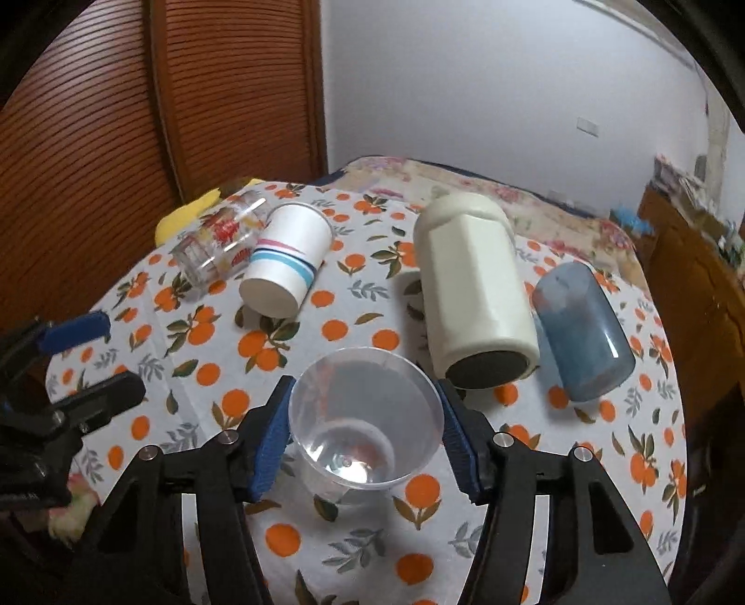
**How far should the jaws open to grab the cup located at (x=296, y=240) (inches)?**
2.1 inches

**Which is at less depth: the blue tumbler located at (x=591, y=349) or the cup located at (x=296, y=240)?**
the blue tumbler

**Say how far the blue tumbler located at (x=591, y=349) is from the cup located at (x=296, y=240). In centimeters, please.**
23.6 centimeters

